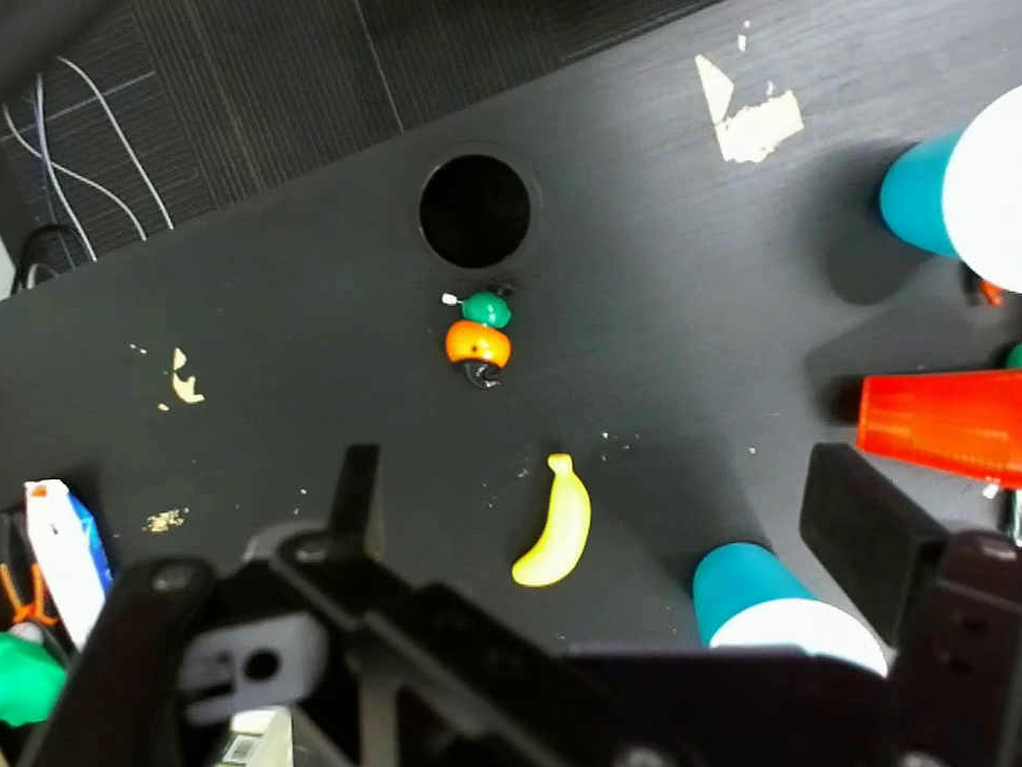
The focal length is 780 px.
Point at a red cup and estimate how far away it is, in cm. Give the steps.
Pixel: (971, 424)
Opposite edges: (961, 475), (972, 372)
Span in pixels = √((972 − 961)² + (475 − 372)²) = 104 px
Actual span ≈ 5.7 cm
Distance = focal length × actual span ÷ span in pixels = 780 × 5.7 ÷ 104 = 42.8 cm
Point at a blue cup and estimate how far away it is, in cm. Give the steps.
Pixel: (743, 578)
Opposite edges: (694, 603), (784, 566)
Span in pixels = √((784 − 694)² + (603 − 566)²) = 97 px
Actual span ≈ 6.0 cm
Distance = focal length × actual span ÷ span in pixels = 780 × 6.0 ÷ 97 = 48.2 cm
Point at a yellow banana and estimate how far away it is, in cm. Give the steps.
Pixel: (545, 566)
Opposite edges: (539, 586), (575, 475)
Span in pixels = √((575 − 539)² + (586 − 475)²) = 117 px
Actual span ≈ 8.4 cm
Distance = focal length × actual span ÷ span in pixels = 780 × 8.4 ÷ 117 = 56.0 cm
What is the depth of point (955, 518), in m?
0.520
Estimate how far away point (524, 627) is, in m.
0.580
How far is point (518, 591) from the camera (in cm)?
57.2
